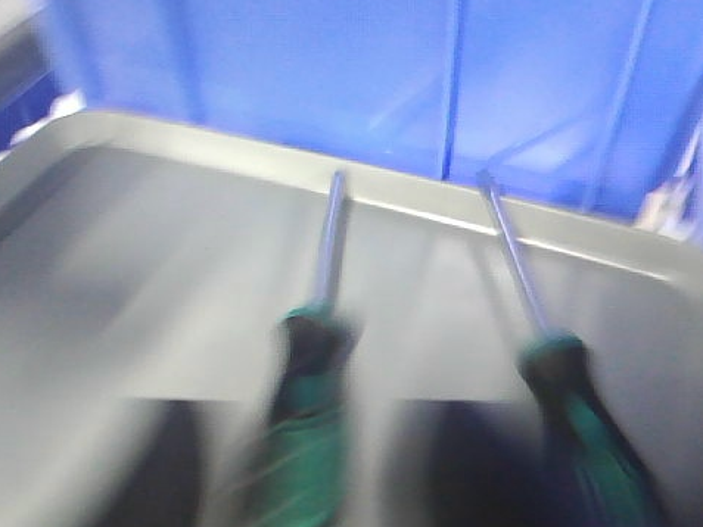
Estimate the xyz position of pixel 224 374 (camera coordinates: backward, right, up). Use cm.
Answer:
(-29.4, -5.2, -4.5)

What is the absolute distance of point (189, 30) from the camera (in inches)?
14.09

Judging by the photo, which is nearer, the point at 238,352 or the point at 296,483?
the point at 296,483

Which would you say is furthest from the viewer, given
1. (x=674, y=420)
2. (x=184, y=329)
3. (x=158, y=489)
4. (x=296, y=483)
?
(x=184, y=329)

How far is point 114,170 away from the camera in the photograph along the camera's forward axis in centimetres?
38.4

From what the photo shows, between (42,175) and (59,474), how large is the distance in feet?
0.589

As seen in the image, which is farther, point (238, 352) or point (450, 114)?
point (450, 114)

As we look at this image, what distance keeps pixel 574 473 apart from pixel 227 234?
0.188 meters

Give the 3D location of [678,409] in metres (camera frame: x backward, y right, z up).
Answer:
(-0.281, 0.122, -0.055)

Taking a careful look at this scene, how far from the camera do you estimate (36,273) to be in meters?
0.331

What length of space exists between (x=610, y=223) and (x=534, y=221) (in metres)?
0.033

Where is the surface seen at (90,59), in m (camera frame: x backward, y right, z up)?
(-0.400, -0.145, 0.113)

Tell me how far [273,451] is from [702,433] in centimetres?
15.4

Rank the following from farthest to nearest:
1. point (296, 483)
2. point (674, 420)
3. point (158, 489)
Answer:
point (674, 420), point (296, 483), point (158, 489)

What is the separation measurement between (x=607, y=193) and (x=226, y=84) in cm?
19.3

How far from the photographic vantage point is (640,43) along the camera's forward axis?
10.78 inches

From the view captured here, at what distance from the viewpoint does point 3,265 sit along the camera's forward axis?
0.335m

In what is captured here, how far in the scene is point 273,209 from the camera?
0.362m

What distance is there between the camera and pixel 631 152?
0.309m

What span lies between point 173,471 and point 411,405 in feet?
0.663

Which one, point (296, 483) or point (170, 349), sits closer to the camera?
point (296, 483)

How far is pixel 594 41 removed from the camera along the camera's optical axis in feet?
0.925

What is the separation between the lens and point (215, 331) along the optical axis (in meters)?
0.309
